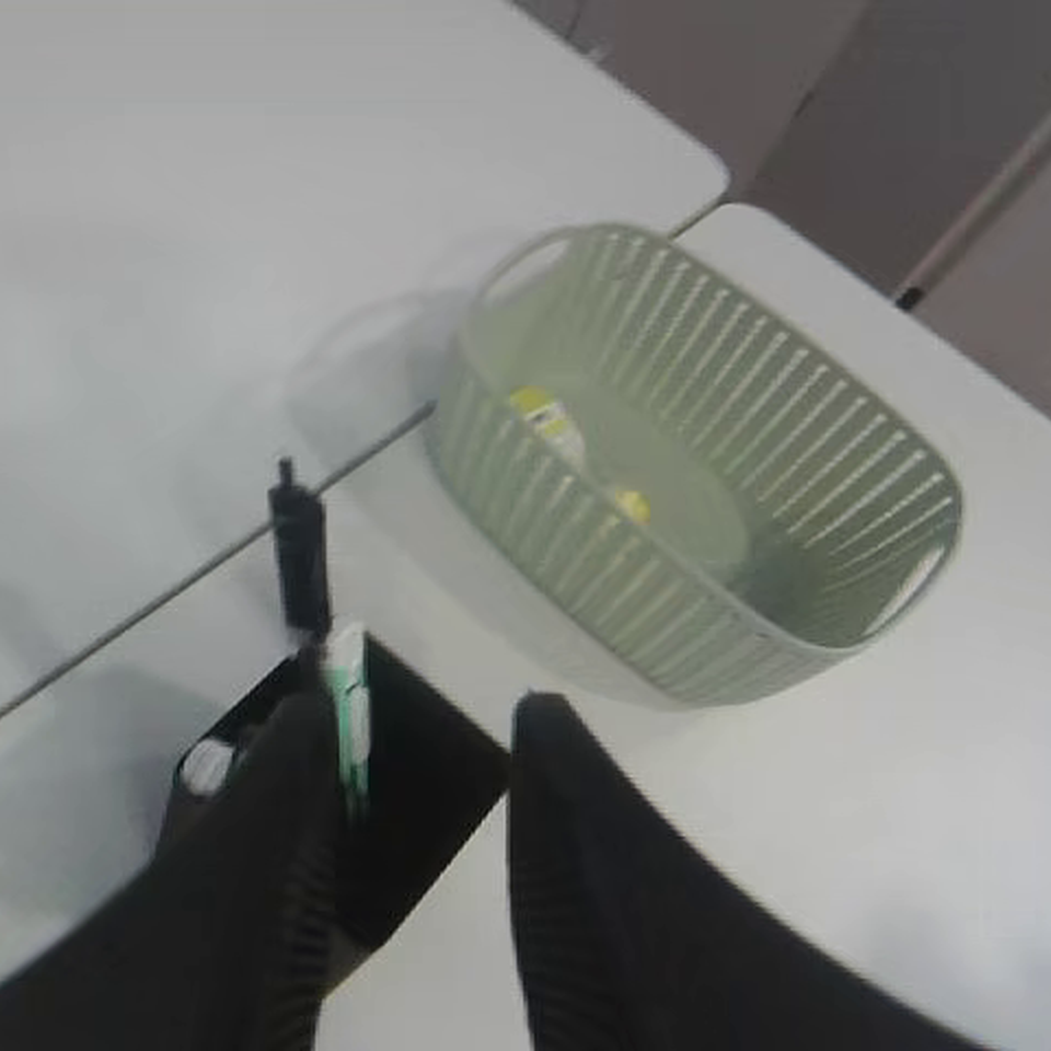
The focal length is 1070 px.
Input: the basket at x=795, y=524, width
A rough figure will do. Write numbers in words.
Output: twenty-one centimetres
Input: What is the distance between the camera and the basket at x=795, y=524? A rough figure will do. Write numbers in words.
Output: fifty-three centimetres
